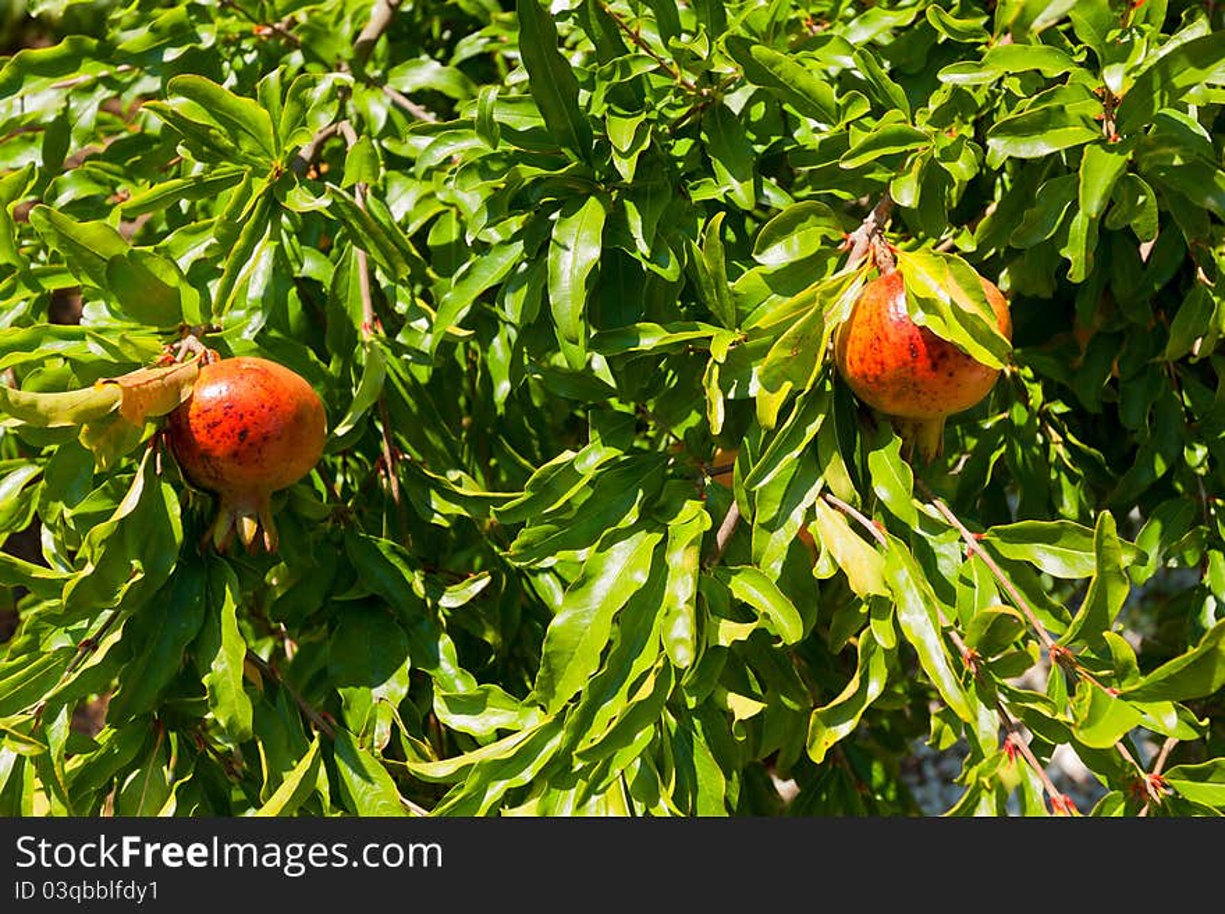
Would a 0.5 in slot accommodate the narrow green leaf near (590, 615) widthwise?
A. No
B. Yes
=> A
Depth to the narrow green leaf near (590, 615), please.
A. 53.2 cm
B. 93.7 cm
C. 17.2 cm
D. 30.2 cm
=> B
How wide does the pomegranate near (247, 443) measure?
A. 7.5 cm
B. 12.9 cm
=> A
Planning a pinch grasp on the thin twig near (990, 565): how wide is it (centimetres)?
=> 0.4 cm
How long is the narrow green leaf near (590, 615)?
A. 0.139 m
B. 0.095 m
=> B
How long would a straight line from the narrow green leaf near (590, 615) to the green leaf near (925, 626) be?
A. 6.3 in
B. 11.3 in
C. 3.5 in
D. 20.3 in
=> A
